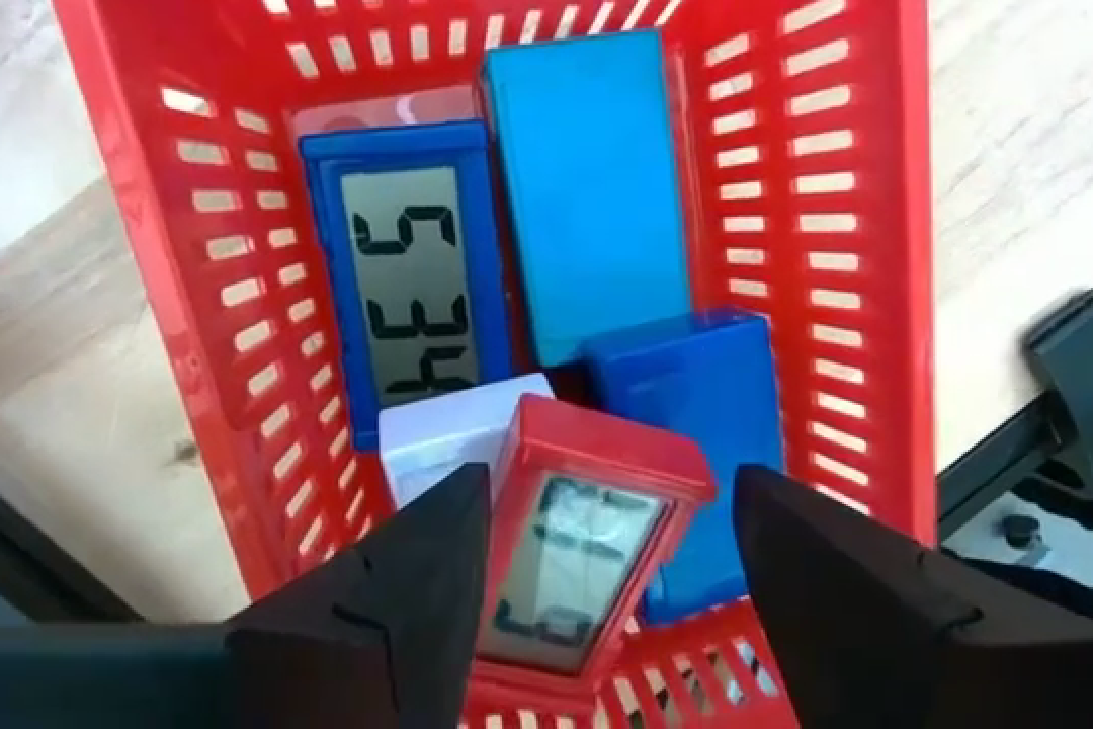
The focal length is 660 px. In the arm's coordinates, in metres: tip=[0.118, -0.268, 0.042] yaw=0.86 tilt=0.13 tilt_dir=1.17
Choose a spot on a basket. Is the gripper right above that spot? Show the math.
Basket: at (294, 69)
Spot straight below the gripper: (558, 367)
Offset right in the picture: about -0.056 m
Offset up in the picture: about 0.070 m
Picture right, in the arm's axes = (cos(yaw), sin(yaw)) = (cos(0.86), sin(0.86)) = (0.652, 0.758)
Picture up, in the arm's axes = (-sin(yaw), cos(yaw)) = (-0.758, 0.652)
Move = offset right * picture right + offset up * picture up = -0.056 * (0.652, 0.758) + 0.070 * (-0.758, 0.652) = (-0.090, 0.003) m
Target = tip + move = (0.118, -0.268) + (-0.090, 0.003) = (0.028, -0.265) m
Length of the move = sqrt((-0.090)^2 + 0.003^2) = 0.090 m
Lined up (within 0.02 m)? 0.090 >= 0.02, so no
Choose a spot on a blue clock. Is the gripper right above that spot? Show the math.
Blue clock: at (393, 158)
Spot straight below the gripper: (558, 367)
Offset right in the picture: about -0.037 m
Offset up in the picture: about 0.052 m
Picture right, in the arm's axes = (cos(yaw), sin(yaw)) = (cos(0.86), sin(0.86)) = (0.652, 0.758)
Picture up, in the arm's axes = (-sin(yaw), cos(yaw)) = (-0.758, 0.652)
Move = offset right * picture right + offset up * picture up = -0.037 * (0.652, 0.758) + 0.052 * (-0.758, 0.652) = (-0.064, 0.006) m
Target = tip + move = (0.118, -0.268) + (-0.064, 0.006) = (0.054, -0.262) m
Length of the move = sqrt((-0.064)^2 + 0.006^2) = 0.064 m
Lined up (within 0.02 m)? 0.064 >= 0.02, so no
